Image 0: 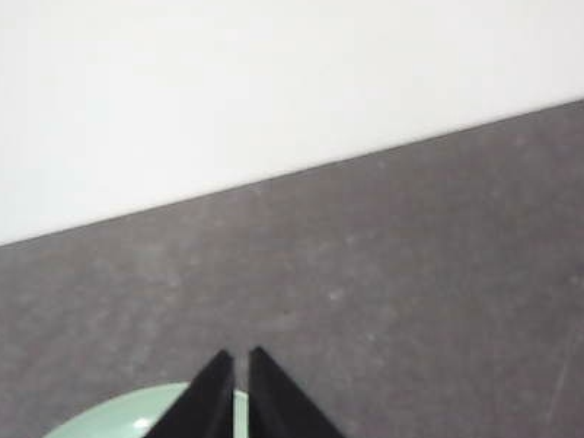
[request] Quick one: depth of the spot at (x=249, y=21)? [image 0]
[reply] 70.3 centimetres
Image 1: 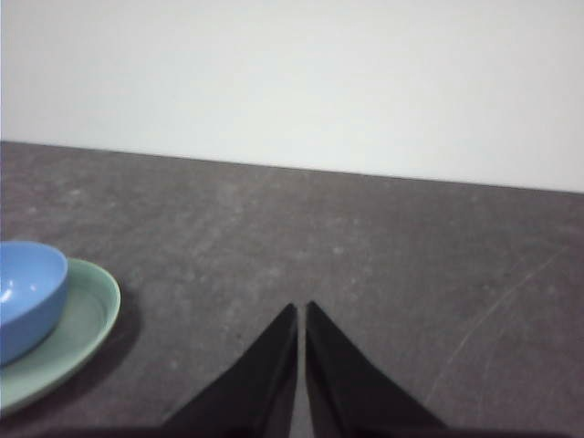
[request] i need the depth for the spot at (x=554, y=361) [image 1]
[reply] 34.3 centimetres
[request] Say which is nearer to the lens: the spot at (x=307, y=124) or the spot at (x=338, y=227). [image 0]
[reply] The spot at (x=338, y=227)
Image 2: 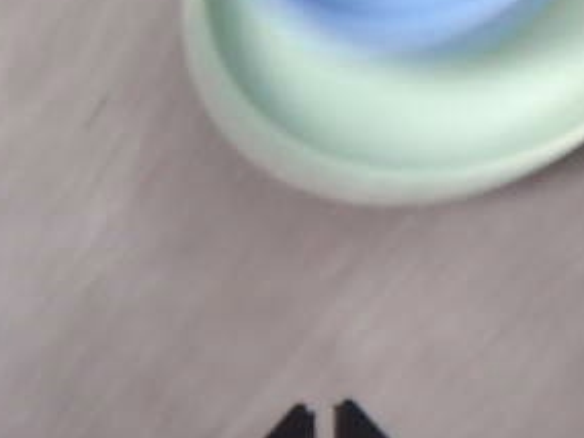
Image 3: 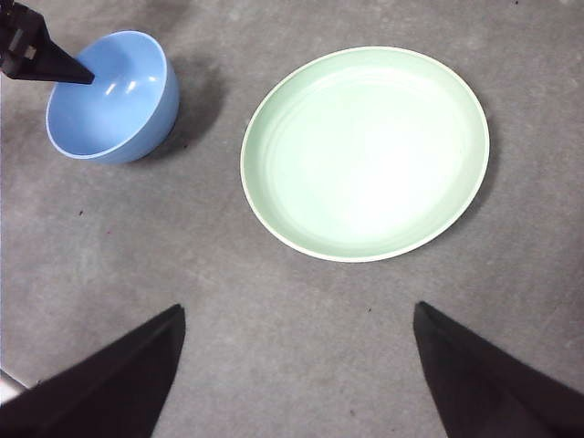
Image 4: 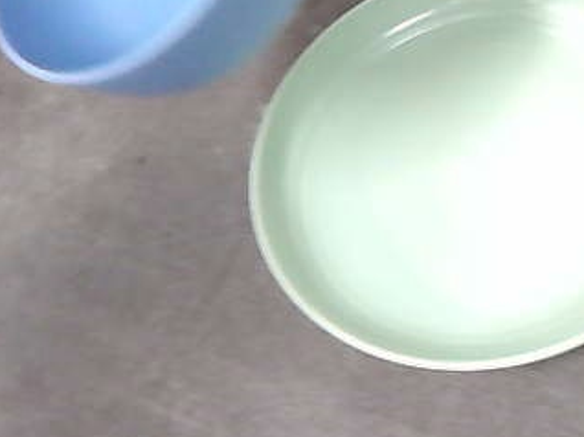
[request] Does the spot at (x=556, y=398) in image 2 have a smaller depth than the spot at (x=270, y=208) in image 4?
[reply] Yes
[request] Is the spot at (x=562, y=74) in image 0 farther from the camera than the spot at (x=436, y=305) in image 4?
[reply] Yes
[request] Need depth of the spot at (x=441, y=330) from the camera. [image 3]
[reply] 10.2 centimetres
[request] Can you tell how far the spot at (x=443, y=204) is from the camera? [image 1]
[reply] 63.2 centimetres
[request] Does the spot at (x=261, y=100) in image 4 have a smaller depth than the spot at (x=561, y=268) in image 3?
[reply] No
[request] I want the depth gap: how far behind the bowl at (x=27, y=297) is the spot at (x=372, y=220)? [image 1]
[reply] 20.3 centimetres
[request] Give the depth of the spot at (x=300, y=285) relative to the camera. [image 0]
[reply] 54.4 centimetres
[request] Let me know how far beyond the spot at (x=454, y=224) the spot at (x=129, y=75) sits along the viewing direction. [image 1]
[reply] 18.0 centimetres
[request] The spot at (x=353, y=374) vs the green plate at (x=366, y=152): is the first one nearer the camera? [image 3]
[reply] Yes
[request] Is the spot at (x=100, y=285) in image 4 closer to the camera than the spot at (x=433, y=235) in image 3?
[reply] No
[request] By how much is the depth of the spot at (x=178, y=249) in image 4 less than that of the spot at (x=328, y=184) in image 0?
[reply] 32.1 centimetres
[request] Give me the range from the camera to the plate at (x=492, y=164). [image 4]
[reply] 36.1 centimetres
